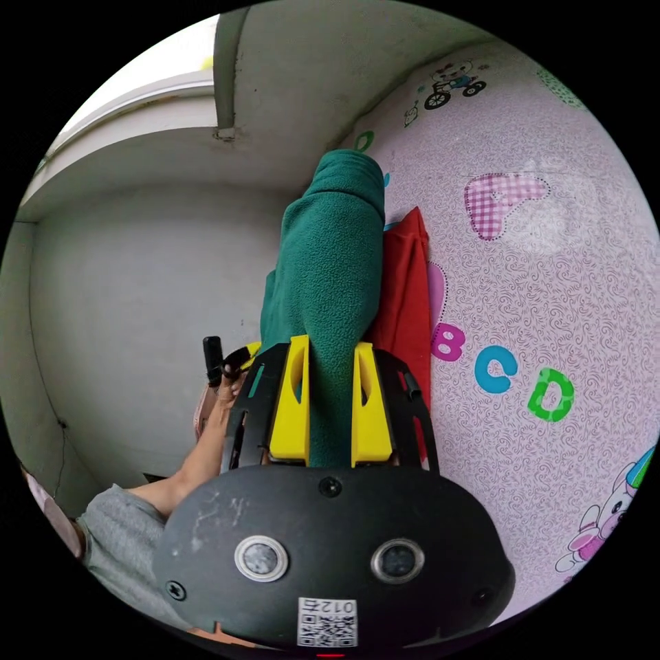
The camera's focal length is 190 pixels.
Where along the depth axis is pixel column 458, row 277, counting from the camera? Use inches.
Approximately 7in.
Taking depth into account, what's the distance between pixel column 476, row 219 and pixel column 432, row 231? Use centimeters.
Approximately 6cm.
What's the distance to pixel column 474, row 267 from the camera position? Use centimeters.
Approximately 15cm.
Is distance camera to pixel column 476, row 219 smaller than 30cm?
Yes.
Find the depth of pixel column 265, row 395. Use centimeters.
Approximately 8cm.
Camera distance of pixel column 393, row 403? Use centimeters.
Approximately 8cm.
